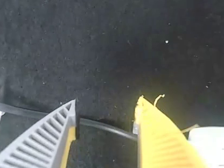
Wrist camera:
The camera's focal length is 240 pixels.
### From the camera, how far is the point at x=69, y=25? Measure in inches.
Its depth is about 6.1 in.

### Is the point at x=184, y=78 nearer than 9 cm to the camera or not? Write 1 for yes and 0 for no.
0

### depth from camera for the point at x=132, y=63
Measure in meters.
Somewhere near 0.166 m.

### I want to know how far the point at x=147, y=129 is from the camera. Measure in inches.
About 3.8 in.

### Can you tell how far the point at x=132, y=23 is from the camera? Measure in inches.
About 6.3 in from the camera.

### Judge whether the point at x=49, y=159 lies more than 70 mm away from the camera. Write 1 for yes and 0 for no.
1

